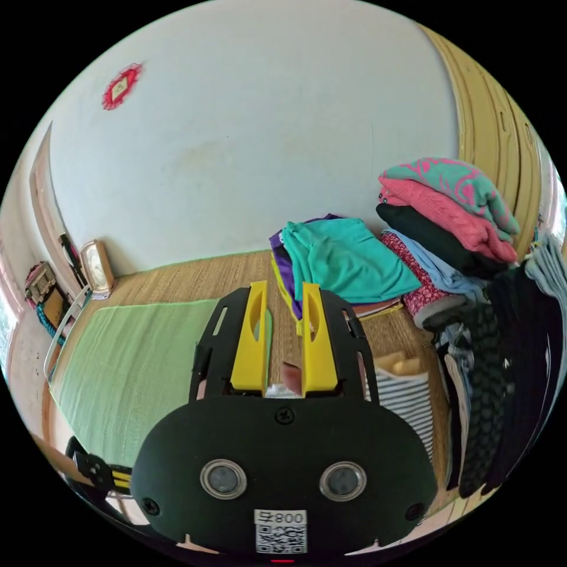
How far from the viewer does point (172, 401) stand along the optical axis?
325 mm

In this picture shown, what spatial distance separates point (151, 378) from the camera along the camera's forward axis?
379 millimetres
